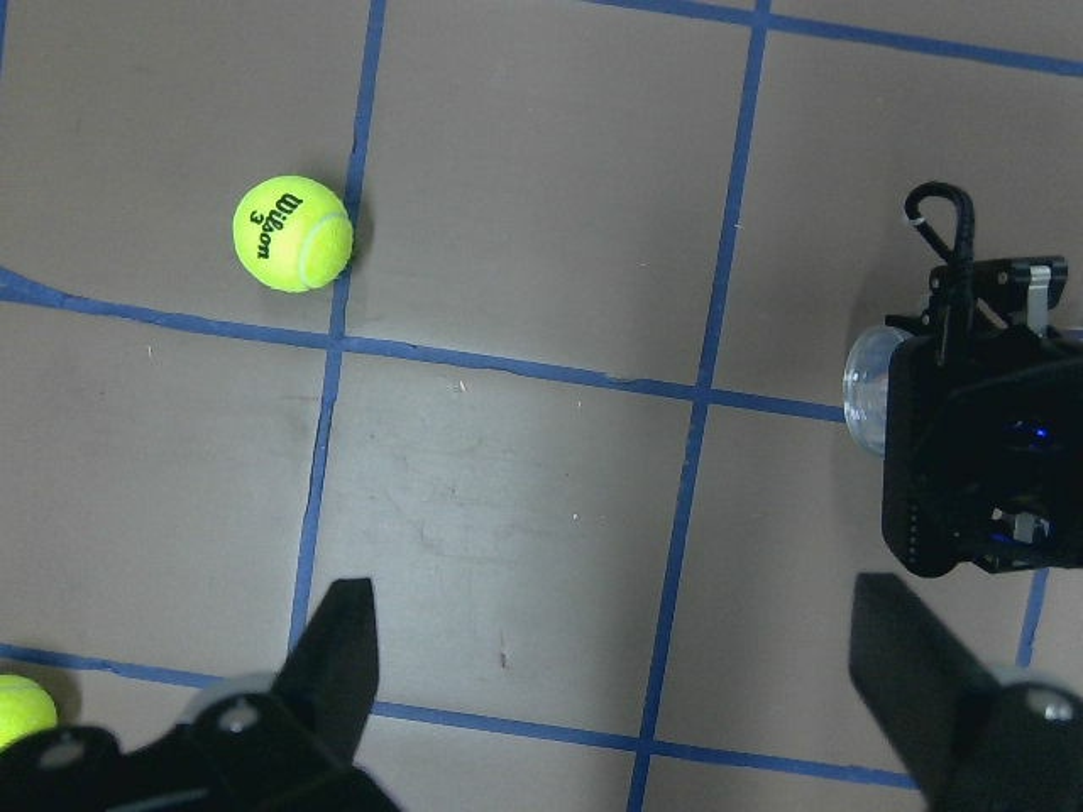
the tennis ball z-depth = 43.7 cm
true width of the tennis ball = 6.6 cm
